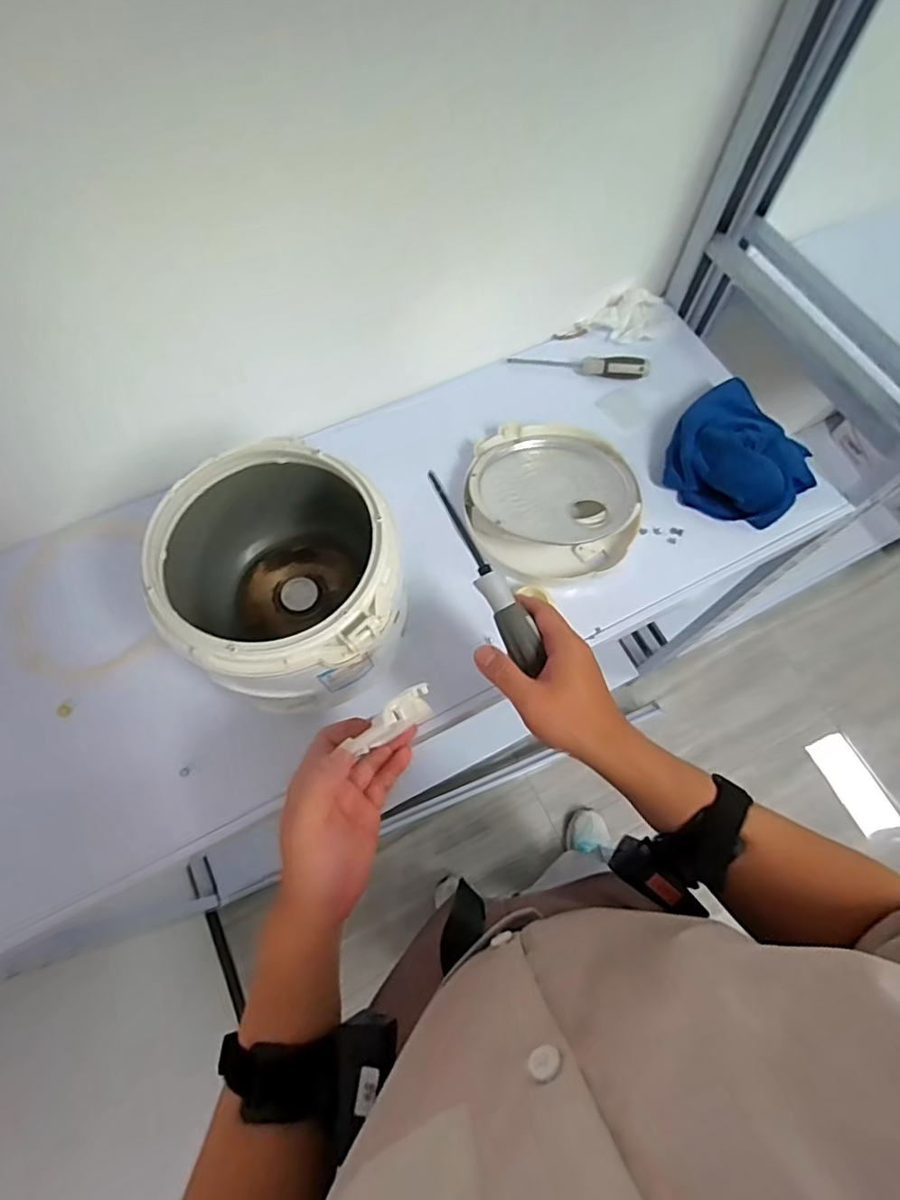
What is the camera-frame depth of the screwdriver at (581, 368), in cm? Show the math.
Edges: (506, 362), (649, 362)
Real span across the view ≈ 19.5 cm
Span in pixels = 649 - 506 = 143 px
Focal length ≈ 570 px
Depth = focal length * real span / span in pixels = 570 * 19.5 / 143 = 77.7 cm
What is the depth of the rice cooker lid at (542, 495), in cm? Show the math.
Edges: (464, 504), (642, 504)
Real span across the view ≈ 20.9 cm
Span in pixels = 642 - 464 = 178 px
Depth = focal length * real span / span in pixels = 570 * 20.9 / 178 = 66.9 cm
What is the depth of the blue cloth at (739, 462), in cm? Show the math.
Edges: (683, 412), (782, 517)
Real span across the view ≈ 17.5 cm
Span in pixels = sqrt((782 - 683)^2 + (517 - 412)^2) = 144 px
Depth = focal length * real span / span in pixels = 570 * 17.5 / 144 = 69.3 cm
